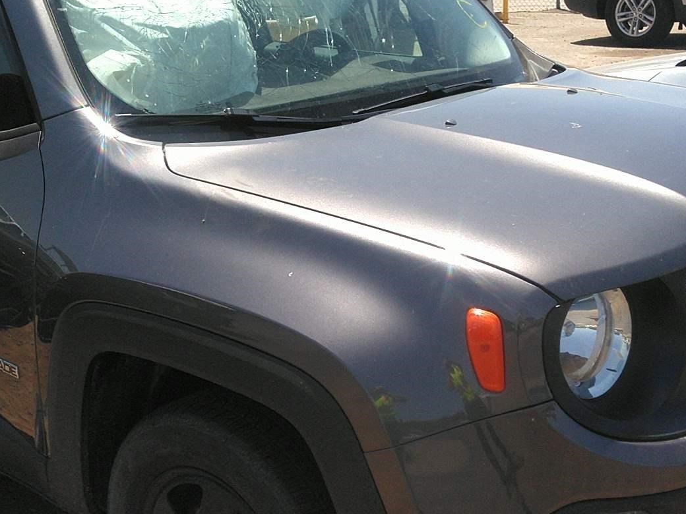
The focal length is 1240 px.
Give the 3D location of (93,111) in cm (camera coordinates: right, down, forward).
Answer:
(-58, -34, 290)

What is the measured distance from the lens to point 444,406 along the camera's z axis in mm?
2239

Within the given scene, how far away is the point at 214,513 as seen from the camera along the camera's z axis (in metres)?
2.68

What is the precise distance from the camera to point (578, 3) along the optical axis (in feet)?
49.7

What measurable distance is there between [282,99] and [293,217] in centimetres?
67

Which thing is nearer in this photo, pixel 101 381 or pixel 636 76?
pixel 101 381

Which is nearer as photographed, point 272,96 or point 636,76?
point 272,96

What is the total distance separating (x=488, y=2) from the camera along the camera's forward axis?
436 centimetres

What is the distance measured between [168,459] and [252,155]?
0.70m

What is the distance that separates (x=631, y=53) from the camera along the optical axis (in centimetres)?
1408

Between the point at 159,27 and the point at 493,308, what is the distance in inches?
52.0

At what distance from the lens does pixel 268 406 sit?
2471 mm

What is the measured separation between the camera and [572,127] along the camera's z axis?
9.61 ft

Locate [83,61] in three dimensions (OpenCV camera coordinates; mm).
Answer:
(-623, -469, 2981)

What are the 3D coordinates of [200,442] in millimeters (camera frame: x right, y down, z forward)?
(-300, 392, 2603)

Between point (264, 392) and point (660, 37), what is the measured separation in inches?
521

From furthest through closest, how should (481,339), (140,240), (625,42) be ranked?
(625,42), (140,240), (481,339)

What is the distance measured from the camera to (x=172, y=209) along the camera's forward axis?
8.74 feet

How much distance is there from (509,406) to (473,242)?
319 millimetres

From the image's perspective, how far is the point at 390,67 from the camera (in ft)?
11.2

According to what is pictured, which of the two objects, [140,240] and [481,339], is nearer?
[481,339]

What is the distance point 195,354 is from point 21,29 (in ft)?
3.31

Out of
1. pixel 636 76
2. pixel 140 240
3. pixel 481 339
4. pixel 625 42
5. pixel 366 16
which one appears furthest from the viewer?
pixel 625 42
